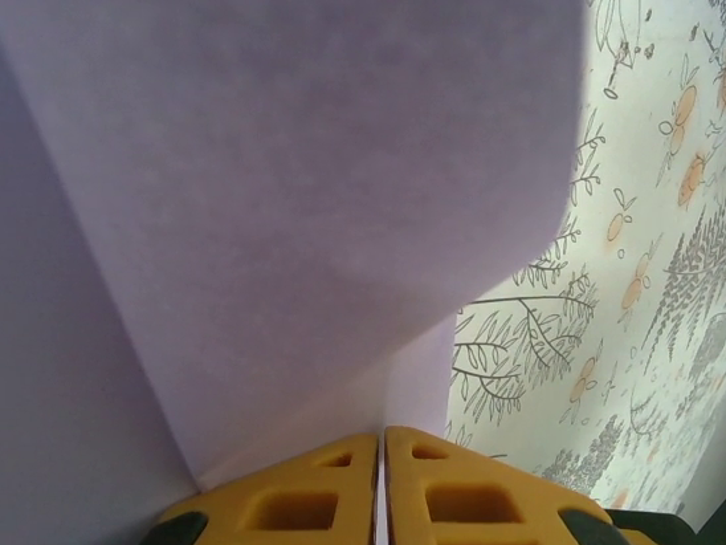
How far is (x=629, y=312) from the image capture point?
0.587 feet

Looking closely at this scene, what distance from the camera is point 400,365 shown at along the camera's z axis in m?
0.092

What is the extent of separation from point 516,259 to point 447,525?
0.204ft

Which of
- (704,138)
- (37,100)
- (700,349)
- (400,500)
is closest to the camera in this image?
(37,100)

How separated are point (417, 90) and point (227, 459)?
0.187 ft

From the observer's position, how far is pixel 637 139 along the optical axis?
129 mm

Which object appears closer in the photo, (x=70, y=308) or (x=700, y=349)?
(x=70, y=308)

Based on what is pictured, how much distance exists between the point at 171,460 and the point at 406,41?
61 millimetres

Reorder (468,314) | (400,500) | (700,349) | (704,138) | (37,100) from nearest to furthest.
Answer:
(37,100), (400,500), (468,314), (704,138), (700,349)

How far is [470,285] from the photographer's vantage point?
0.328 ft

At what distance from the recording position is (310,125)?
0.203ft

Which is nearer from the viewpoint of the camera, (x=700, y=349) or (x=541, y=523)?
(x=541, y=523)

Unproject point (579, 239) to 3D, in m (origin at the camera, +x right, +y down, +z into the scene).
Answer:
(0.053, -0.008, 0.126)

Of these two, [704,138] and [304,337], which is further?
[704,138]

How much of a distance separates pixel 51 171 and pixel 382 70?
4.0cm

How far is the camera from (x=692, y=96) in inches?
5.73

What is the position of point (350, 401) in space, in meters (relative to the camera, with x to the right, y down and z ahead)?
(-0.002, 0.021, 0.086)

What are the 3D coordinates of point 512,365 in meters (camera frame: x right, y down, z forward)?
(0.036, 0.022, 0.125)

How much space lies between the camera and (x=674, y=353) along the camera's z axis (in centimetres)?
26.0

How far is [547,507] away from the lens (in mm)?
64

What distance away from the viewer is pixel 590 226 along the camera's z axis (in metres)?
0.128
